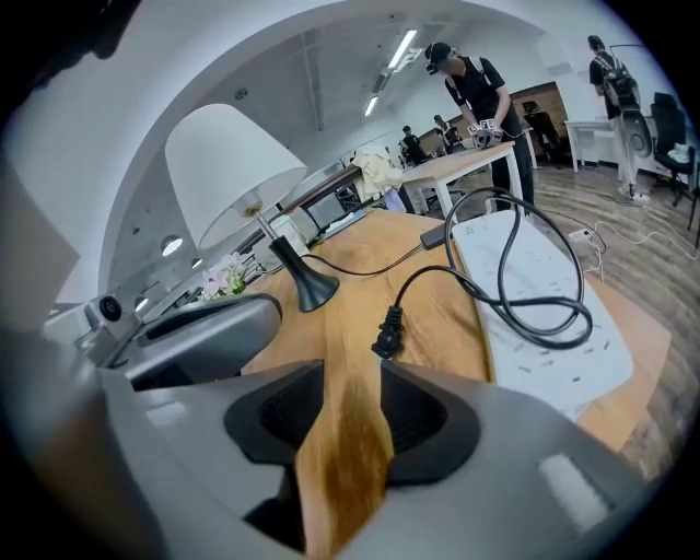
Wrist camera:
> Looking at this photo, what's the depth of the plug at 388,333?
Around 14.1 cm
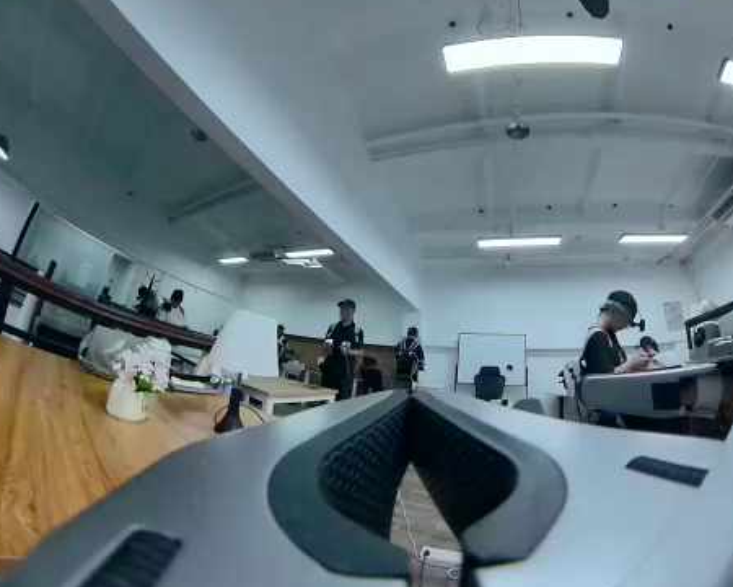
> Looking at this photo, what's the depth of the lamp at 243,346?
Around 65.4 cm
